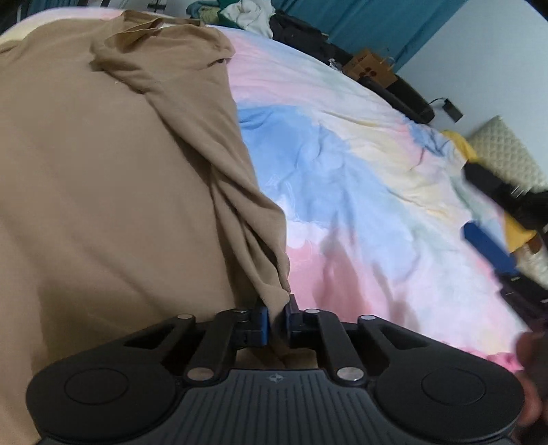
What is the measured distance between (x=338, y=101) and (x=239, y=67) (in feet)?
0.861

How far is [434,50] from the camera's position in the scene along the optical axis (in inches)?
54.17

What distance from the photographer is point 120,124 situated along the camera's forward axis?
0.178 metres

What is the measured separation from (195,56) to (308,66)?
1.295 feet

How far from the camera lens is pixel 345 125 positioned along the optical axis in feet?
1.587

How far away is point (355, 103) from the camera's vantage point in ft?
1.939

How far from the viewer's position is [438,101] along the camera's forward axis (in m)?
1.445

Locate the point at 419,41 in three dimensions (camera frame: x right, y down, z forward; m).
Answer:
(1.217, -1.630, 1.433)

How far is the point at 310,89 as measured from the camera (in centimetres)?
48.0

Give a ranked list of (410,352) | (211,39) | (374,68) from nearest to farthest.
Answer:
(410,352) → (211,39) → (374,68)

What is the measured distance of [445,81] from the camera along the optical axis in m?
1.357

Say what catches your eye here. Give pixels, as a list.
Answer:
- tan shirt [103, 205]
- bed [360, 171]

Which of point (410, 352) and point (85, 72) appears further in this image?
point (85, 72)

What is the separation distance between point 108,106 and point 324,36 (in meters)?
1.465

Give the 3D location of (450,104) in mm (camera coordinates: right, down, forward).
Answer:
(1252, -926, 1332)

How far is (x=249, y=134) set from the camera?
30.2 cm

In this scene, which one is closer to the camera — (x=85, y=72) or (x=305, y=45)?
(x=85, y=72)

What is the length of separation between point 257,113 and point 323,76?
0.395 m
